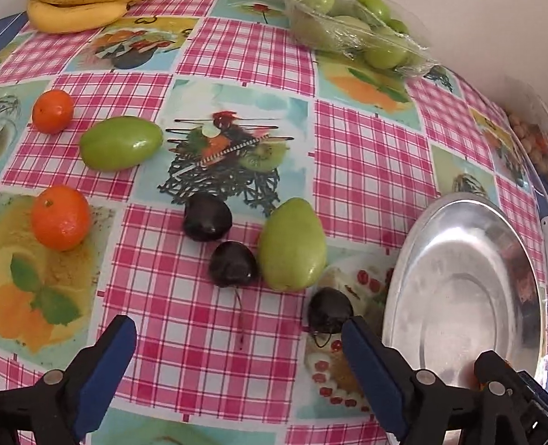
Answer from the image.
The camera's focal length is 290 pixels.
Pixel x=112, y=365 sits 7.5 cm from the camera.
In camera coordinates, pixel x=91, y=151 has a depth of 14.8 cm.
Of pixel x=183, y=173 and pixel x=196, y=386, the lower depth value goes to pixel x=196, y=386.
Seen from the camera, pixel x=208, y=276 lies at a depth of 16.5 cm.
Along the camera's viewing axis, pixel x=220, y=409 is 13.8 cm out.
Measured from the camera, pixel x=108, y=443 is 11.1 cm away.
